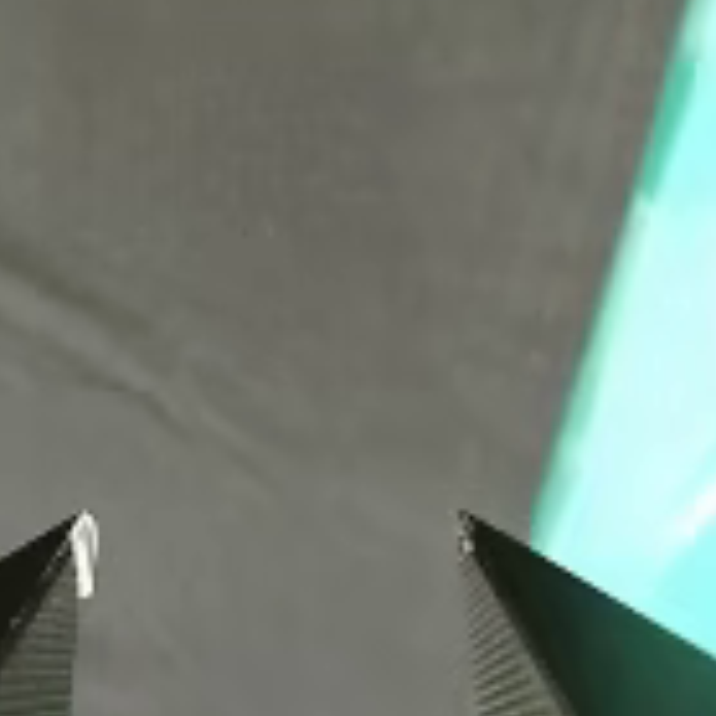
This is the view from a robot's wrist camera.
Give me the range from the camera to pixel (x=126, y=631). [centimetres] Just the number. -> 36.1
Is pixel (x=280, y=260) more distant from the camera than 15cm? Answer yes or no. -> yes
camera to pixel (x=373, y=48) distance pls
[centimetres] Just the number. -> 27.0
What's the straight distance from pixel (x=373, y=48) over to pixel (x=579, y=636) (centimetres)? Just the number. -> 17.6
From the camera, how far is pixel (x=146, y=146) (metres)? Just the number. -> 0.296
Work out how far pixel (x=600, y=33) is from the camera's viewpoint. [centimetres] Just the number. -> 25.5
